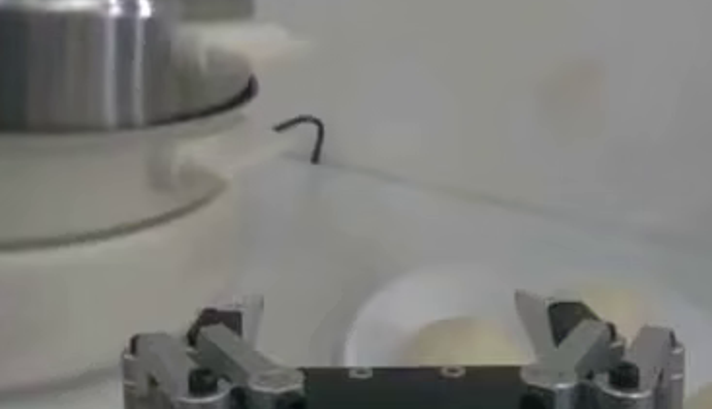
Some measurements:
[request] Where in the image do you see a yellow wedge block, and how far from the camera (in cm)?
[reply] I can't see the yellow wedge block here.
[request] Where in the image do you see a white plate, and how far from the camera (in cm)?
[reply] (377, 313), 43 cm
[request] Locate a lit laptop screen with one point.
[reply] This image doesn't seem to have a lit laptop screen in it.
